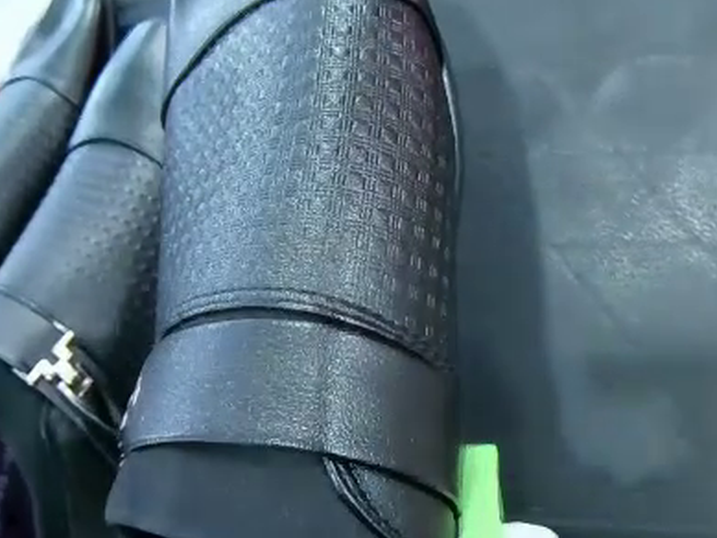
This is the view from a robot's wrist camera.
From the look of it, the spot at pixel (238,437) is 100 mm from the camera.
Going straight from the shoe at (310,183) to the stand at (662,216) covers 139 mm.
Weighing the stand at (662,216) against the shoe at (310,183) for camera distance, the nearer is the shoe.
The range from the camera to the spot at pixel (540,153) is 225 mm.
